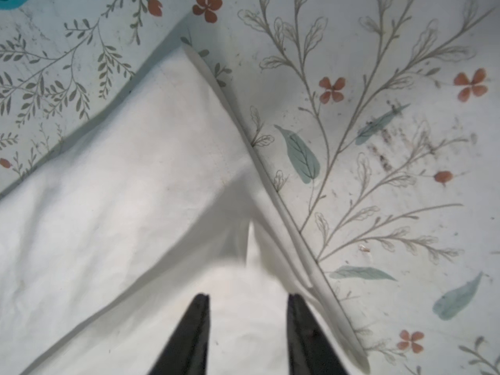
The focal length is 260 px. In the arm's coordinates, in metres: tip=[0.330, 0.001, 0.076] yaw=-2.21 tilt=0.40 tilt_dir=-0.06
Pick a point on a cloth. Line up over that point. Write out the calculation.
Cloth: pixel (114, 194)
Spot straight below the gripper: (271, 236)
Error right in the picture ≈ -0.105 m
Error up in the picture ≈ 0.018 m
Picture right, in the arm's axes = (cos(yaw), sin(yaw)) = (cos(-2.21), sin(-2.21)) = (-0.597, -0.803)
Picture up, in the arm's axes = (-sin(yaw), cos(yaw)) = (0.803, -0.597)
Move = error right · picture right + error up · picture up = -0.105 · (-0.597, -0.803) + 0.018 · (0.803, -0.597) = (0.077, 0.074) m
Target = tip + move = (0.330, 0.001) + (0.077, 0.074) = (0.407, 0.075) m
Distance to move = √(0.077² + 0.074²) = 0.107 m
Lined up already (within 0.02 m)? 0.107 ≥ 0.02, so no
